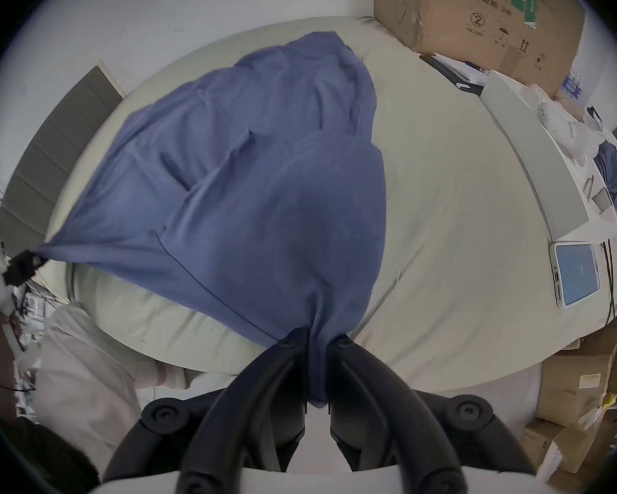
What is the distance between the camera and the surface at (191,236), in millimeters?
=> The surface at (191,236) sits about 167 mm away.
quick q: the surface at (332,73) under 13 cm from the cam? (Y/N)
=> N.
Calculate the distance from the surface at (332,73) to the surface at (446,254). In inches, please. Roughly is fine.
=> Somewhere around 11 in.
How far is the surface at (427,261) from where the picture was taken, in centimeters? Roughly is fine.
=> Maybe 14 cm.
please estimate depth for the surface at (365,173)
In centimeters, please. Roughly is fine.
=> I'd estimate 17 cm.
